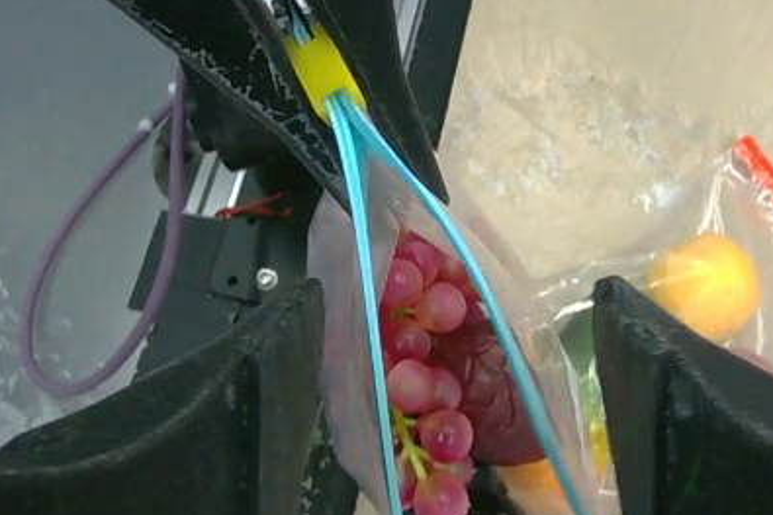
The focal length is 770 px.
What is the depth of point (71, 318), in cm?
46.4
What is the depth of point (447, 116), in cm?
52.1
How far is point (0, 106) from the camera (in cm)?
52.5
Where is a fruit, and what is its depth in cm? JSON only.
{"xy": [705, 280], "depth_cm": 41.1}
